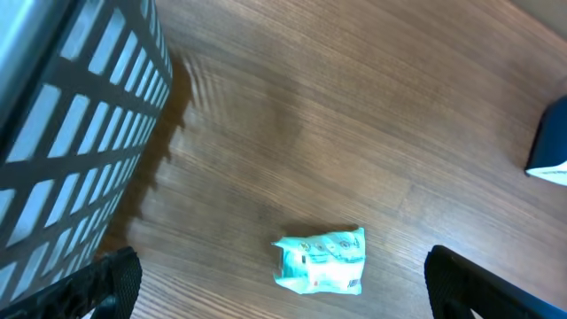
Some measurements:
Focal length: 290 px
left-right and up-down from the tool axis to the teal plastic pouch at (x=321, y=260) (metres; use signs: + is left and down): (-0.04, 0.16)
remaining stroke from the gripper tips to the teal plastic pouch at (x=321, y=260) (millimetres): 161
